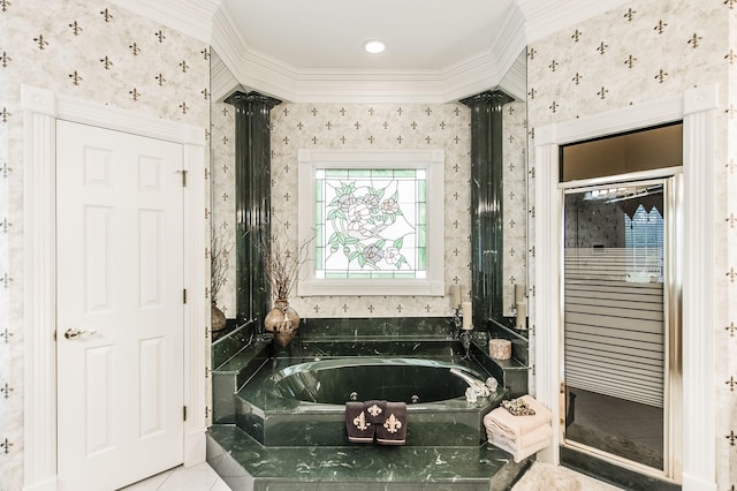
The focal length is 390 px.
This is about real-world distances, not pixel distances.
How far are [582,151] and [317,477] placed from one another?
2328 mm

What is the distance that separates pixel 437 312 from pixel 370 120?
1.84 meters

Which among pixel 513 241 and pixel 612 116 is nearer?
pixel 612 116

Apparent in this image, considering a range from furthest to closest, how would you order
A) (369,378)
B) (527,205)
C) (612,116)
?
(369,378), (527,205), (612,116)

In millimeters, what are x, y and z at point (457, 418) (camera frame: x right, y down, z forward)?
(519, 1008, 2250)

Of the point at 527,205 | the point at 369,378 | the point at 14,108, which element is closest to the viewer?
the point at 14,108

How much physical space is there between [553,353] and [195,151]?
100 inches

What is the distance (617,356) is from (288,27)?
9.70 feet

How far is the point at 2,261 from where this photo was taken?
181cm

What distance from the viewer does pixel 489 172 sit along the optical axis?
3277 millimetres

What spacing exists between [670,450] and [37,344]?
10.5 feet

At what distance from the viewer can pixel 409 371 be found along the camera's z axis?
3023mm

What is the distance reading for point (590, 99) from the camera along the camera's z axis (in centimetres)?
222

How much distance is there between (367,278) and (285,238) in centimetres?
84

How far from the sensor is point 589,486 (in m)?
2.16

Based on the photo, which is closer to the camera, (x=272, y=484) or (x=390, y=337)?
(x=272, y=484)

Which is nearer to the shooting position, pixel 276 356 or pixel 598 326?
pixel 598 326

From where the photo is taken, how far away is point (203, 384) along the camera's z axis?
8.00 feet

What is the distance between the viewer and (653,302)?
81.4 inches

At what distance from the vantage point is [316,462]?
207cm

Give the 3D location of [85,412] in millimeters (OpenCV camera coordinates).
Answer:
(-1477, 870, 2021)

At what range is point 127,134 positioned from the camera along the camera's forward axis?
84.2 inches

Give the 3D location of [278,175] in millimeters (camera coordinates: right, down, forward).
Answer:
(-818, -631, 3502)
